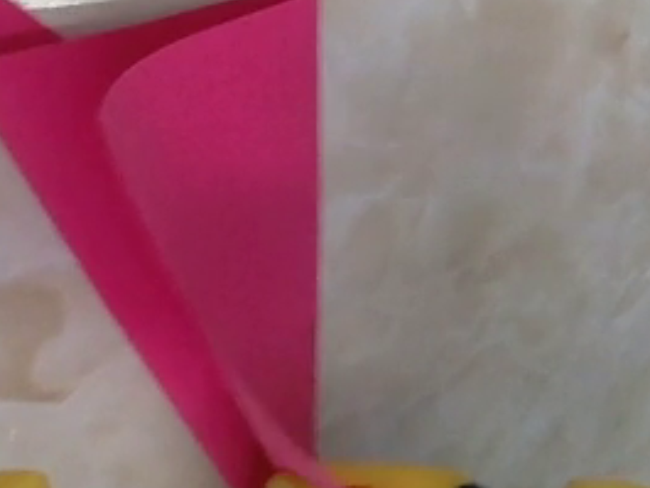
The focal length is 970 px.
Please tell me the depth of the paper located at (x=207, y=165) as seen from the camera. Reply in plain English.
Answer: It's about 19.3cm away.
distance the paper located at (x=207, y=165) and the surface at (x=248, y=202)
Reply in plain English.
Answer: Roughly 1.6cm in a straight line.
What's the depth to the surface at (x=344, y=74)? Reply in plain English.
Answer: Somewhere near 21.5cm.
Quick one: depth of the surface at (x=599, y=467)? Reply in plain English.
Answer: Close to 41.4cm.
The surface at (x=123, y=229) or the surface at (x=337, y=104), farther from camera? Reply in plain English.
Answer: I'd go with the surface at (x=337, y=104).
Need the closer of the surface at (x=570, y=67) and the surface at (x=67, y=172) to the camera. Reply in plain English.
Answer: That's the surface at (x=67, y=172).
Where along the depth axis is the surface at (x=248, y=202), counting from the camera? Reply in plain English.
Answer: Around 20.6cm.
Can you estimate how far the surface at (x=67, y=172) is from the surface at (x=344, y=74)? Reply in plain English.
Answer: My estimate is 7.2cm.
